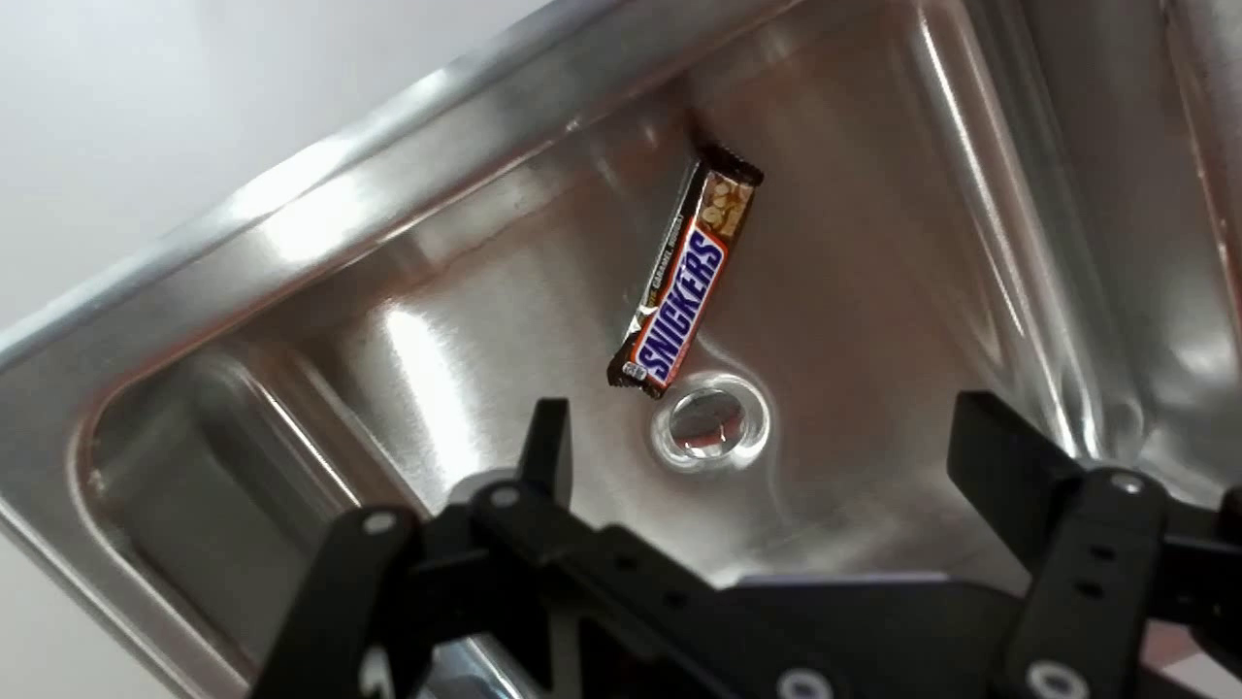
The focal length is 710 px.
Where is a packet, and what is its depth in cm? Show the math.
Location: (682, 282)
Edge pixels: (641, 389), (731, 154)
Apparent size = sqrt((731 - 641)^2 + (389 - 154)^2) = 252 px
Physical size: about 12.4 cm
Distance = focal length * physical size / apparent size = 710 * 12.4 / 252 = 34.9 cm
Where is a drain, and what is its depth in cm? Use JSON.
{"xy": [707, 423], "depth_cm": 39.4}
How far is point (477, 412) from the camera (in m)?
0.382
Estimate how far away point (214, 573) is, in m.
0.306
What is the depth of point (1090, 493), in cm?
10.8
